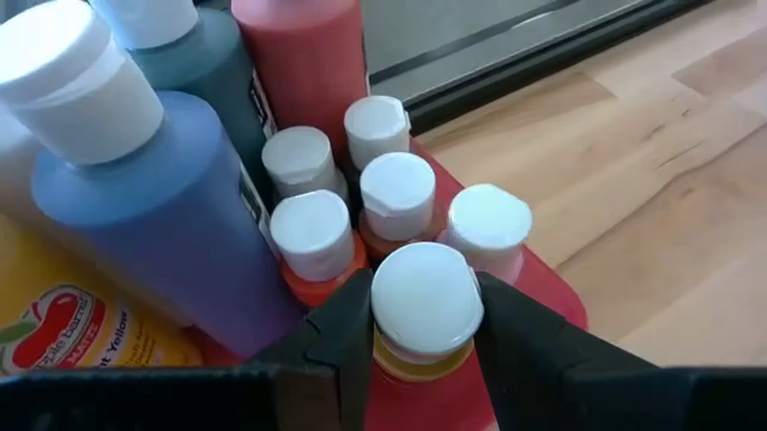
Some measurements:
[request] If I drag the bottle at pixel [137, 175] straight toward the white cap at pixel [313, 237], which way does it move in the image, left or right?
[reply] Right
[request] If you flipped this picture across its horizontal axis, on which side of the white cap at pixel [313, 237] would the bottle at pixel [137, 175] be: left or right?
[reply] Left
